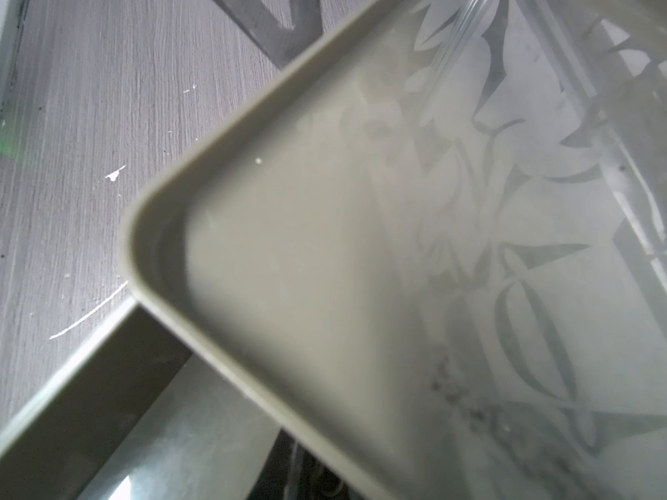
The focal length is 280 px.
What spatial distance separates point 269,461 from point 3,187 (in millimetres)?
350

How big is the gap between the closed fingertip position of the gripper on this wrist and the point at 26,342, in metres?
0.269

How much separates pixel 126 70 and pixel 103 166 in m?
0.118

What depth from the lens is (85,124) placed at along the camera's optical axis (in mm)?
288

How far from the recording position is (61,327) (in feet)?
0.736

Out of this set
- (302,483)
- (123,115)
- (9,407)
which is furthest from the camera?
(123,115)

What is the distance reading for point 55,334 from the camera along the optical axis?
8.73 inches

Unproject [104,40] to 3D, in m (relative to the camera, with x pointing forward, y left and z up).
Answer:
(0.325, 0.264, 0.226)

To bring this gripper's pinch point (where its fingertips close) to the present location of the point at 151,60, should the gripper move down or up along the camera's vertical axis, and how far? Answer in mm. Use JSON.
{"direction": "up", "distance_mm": 255}

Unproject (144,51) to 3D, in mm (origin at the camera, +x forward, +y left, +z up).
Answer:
(327, 218, 215)

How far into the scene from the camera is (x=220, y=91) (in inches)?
12.73

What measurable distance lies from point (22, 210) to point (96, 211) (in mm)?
58

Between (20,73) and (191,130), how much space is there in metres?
0.183

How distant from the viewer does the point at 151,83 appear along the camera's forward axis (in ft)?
1.029

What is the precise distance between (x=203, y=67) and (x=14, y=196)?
22.0cm

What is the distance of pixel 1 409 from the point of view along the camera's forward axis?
20.1cm

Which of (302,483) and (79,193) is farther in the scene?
(79,193)

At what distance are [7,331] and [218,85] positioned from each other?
287 mm

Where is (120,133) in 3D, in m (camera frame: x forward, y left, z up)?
(0.289, 0.219, 0.112)

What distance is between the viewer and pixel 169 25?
0.345 m

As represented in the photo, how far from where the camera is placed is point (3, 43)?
0.299m

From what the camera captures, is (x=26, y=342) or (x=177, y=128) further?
(x=177, y=128)

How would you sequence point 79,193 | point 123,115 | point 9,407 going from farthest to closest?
1. point 123,115
2. point 79,193
3. point 9,407

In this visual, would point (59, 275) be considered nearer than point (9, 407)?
No

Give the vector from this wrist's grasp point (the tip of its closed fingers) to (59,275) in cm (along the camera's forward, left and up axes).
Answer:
(14.2, 23.2, 3.1)

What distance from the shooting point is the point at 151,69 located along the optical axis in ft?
1.050
